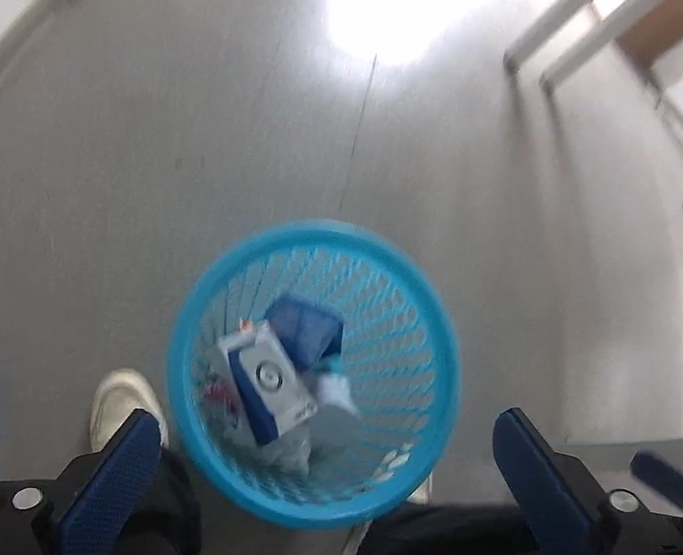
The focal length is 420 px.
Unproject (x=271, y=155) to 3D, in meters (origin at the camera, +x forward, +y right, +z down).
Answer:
(0.656, -0.113, -0.200)

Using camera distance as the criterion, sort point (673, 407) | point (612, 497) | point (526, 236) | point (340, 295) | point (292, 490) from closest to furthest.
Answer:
1. point (612, 497)
2. point (292, 490)
3. point (340, 295)
4. point (526, 236)
5. point (673, 407)

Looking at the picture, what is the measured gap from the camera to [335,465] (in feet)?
1.394

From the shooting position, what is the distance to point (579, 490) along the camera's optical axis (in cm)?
7.3

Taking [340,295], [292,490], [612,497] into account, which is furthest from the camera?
[340,295]

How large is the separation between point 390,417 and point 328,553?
26.1cm

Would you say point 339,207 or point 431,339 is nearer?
point 431,339

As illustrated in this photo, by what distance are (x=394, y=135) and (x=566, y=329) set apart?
1.778ft

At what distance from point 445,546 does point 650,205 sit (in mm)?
1421

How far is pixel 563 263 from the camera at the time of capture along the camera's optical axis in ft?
2.811

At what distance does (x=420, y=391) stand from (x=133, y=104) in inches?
24.31

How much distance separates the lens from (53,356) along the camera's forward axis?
447mm

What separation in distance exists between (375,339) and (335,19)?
0.750 metres

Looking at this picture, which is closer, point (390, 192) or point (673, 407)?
point (390, 192)

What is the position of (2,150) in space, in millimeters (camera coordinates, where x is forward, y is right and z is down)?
(483, -542, -217)

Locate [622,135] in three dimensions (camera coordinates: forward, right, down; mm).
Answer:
(1253, 1069, -553)

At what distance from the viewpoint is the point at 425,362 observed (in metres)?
0.407

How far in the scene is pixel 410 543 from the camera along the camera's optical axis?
1.258 feet

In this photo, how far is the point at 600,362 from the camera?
2.704 ft

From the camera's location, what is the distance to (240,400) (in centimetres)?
38.4

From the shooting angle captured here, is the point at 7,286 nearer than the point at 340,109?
Yes

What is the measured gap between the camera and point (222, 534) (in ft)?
1.512

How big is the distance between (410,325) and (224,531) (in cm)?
36.9
